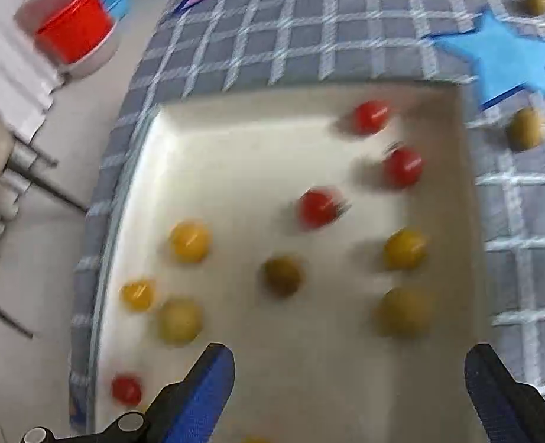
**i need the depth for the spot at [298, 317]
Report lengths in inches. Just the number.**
7.4

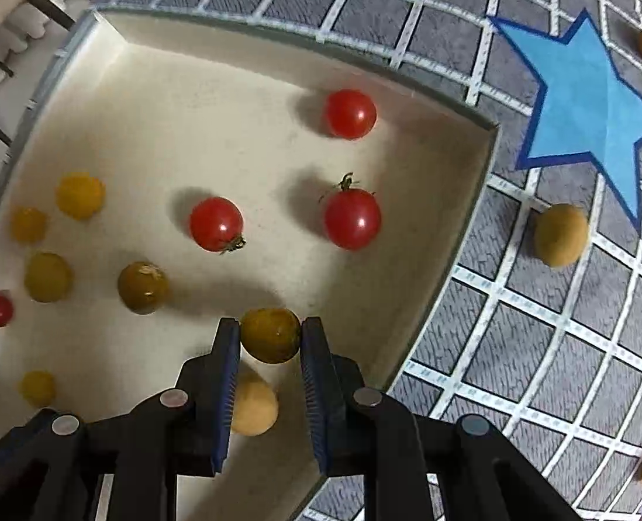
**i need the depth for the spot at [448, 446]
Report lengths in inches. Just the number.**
2.7

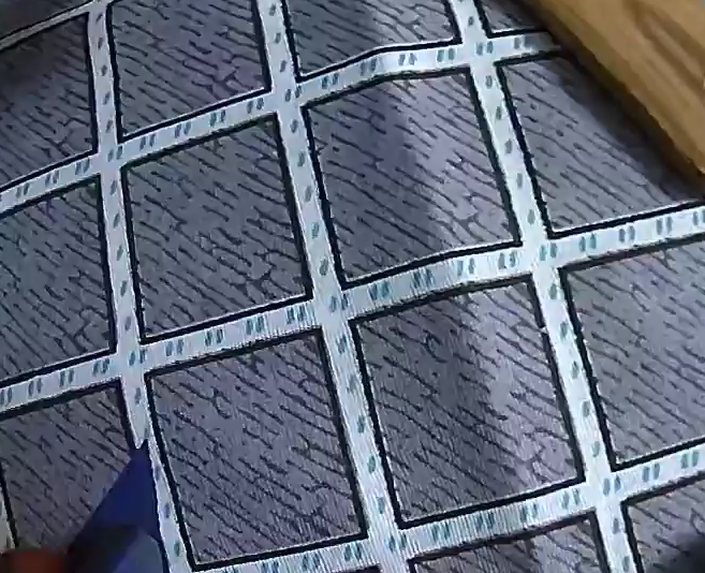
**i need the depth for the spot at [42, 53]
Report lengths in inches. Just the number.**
5.5

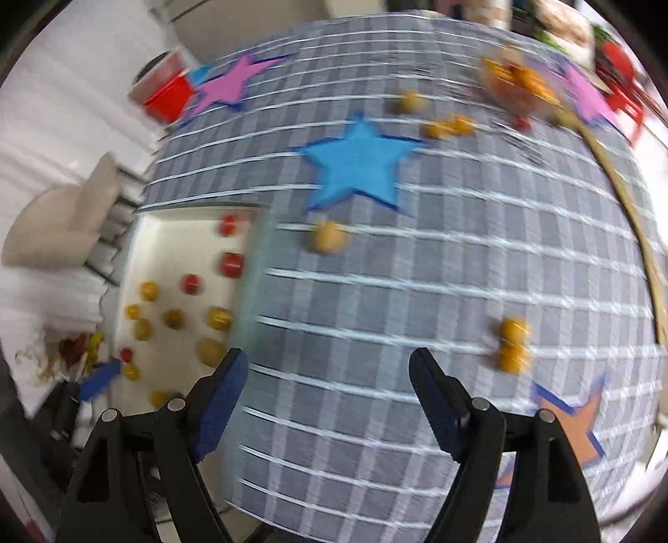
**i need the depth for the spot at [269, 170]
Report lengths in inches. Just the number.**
9.8

